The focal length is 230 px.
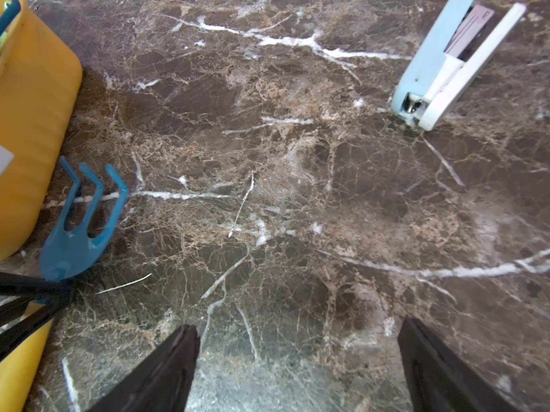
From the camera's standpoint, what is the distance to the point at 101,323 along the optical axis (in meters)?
0.195

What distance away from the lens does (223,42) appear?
246 mm

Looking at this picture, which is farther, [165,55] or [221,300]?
[165,55]

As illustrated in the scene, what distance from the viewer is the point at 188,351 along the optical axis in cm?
9.3

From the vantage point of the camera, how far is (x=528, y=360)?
0.123 m

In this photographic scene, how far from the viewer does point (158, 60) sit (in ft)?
0.855

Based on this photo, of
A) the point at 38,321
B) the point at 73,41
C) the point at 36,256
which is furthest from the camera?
the point at 73,41

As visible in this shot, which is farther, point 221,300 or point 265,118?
point 265,118

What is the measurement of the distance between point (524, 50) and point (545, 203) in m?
0.121

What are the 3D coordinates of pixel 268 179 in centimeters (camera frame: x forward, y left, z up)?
(19.4, 0.4, 2.1)

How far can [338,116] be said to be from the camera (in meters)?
0.194

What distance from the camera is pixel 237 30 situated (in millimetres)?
246

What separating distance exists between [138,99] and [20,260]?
17.7 cm

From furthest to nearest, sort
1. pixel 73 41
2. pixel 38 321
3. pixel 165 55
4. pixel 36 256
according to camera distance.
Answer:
pixel 73 41 → pixel 165 55 → pixel 36 256 → pixel 38 321

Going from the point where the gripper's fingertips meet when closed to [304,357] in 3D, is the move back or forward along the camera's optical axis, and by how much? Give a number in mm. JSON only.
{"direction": "forward", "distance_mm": 60}

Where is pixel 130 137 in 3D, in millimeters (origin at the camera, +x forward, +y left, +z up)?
(240, 141, 63)

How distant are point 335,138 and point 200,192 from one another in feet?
0.403

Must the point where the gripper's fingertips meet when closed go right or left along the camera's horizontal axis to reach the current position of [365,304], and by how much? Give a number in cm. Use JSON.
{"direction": "right", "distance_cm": 5.0}

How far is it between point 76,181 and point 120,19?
0.196 m

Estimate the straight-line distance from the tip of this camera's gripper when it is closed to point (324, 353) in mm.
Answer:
73

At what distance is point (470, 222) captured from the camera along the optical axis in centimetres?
14.9

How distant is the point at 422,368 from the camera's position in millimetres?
83

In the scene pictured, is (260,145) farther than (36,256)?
No

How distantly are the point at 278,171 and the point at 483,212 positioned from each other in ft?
0.496

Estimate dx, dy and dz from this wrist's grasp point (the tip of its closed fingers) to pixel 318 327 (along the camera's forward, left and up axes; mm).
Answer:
(63, -18, -27)

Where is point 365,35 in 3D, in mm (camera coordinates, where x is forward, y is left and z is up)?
(208, -85, 148)

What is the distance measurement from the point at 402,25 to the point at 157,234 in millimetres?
278
